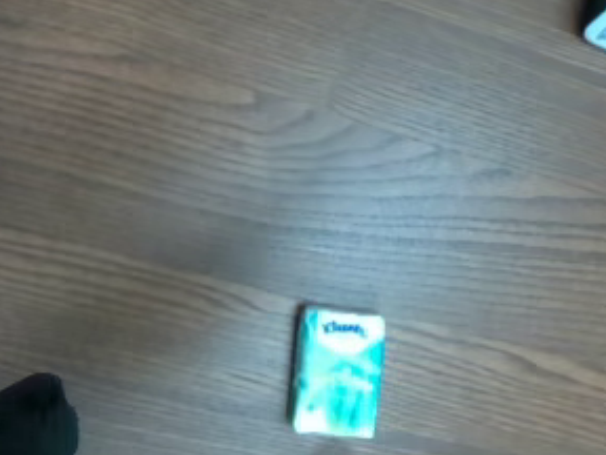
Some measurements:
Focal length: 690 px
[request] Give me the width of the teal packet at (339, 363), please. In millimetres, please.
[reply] Looks like 52 millimetres.
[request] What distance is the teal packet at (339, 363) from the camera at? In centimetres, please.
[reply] Depth: 42 centimetres.
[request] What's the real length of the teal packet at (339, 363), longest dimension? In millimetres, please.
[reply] Estimated 75 millimetres.
